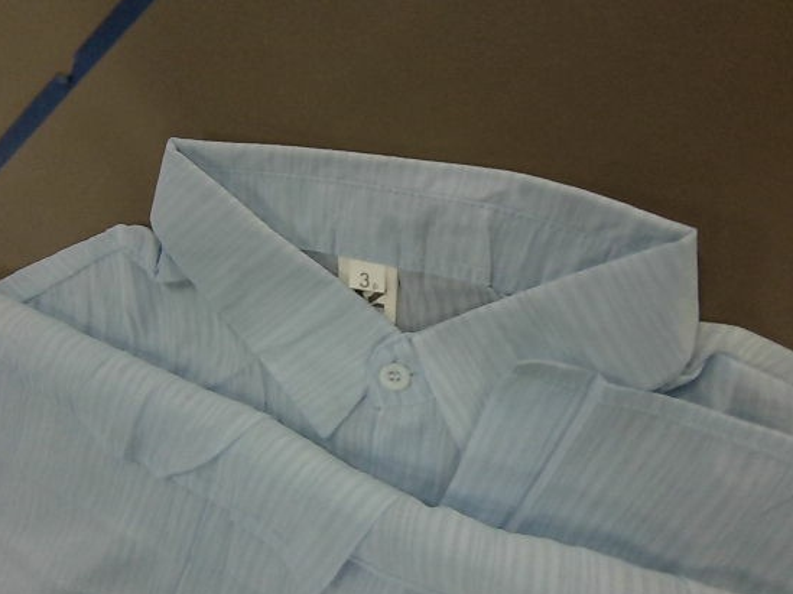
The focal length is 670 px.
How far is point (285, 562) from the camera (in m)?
0.26
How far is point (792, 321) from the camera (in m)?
0.22
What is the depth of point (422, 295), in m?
0.25
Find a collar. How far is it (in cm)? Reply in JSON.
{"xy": [591, 270], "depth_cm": 22.3}
